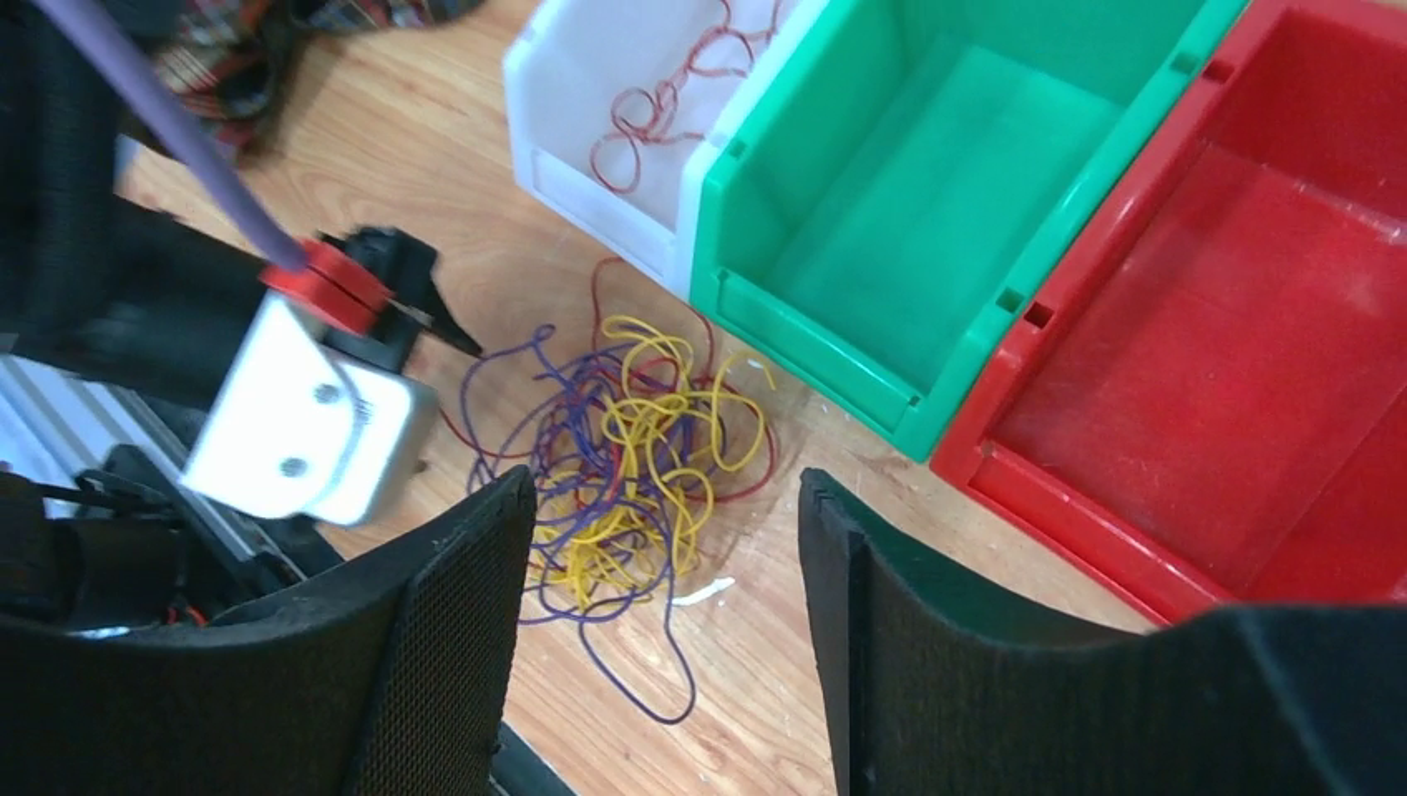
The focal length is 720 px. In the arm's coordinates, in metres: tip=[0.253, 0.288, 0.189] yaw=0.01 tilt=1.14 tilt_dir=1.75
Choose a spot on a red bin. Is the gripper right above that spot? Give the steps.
Red bin: pixel (1226, 332)
Spot straight below the gripper: (824, 529)
Offset right in the picture ≈ 0.156 m
Offset up in the picture ≈ 0.069 m
Picture right, in the arm's axes = (cos(yaw), sin(yaw)) = (cos(0.01), sin(0.01)) = (1.000, 0.010)
Picture up, in the arm's axes = (-sin(yaw), cos(yaw)) = (-0.010, 1.000)
Move = offset right × picture right + offset up × picture up = 0.156 × (1.000, 0.010) + 0.069 × (-0.010, 1.000) = (0.155, 0.071) m
Target = tip + move = (0.253, 0.288) + (0.155, 0.071) = (0.408, 0.359) m
Length of the move = √(0.155² + 0.071²) = 0.170 m
Lined up (within 0.02 m)? 0.170 ≥ 0.02, so no
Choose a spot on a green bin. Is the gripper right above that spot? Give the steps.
Green bin: pixel (931, 166)
Spot straight below the gripper: (824, 529)
Offset right in the picture ≈ 0.057 m
Offset up in the picture ≈ 0.157 m
Picture right, in the arm's axes = (cos(yaw), sin(yaw)) = (cos(0.01), sin(0.01)) = (1.000, 0.010)
Picture up, in the arm's axes = (-sin(yaw), cos(yaw)) = (-0.010, 1.000)
Move = offset right × picture right + offset up × picture up = 0.057 × (1.000, 0.010) + 0.157 × (-0.010, 1.000) = (0.055, 0.158) m
Target = tip + move = (0.253, 0.288) + (0.055, 0.158) = (0.308, 0.446) m
Length of the move = √(0.055² + 0.158²) = 0.167 m
Lined up (within 0.02 m)? 0.167 ≥ 0.02, so no
